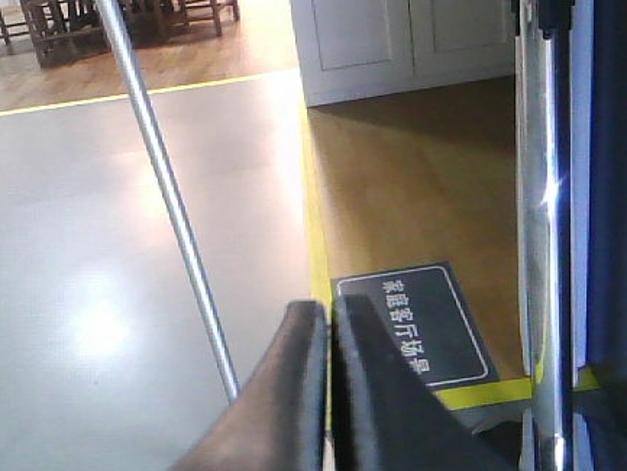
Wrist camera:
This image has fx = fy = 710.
[INFO] farther item, the spot at pixel (223, 368) vs the spot at pixel (32, 200): The spot at pixel (32, 200).
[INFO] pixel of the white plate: Not found.
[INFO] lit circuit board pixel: Not in view.
[INFO] viewer distance to the grey floor at (54, 283): 6.6ft.
[INFO] the spot at pixel (592, 65) depth: 3.4ft.
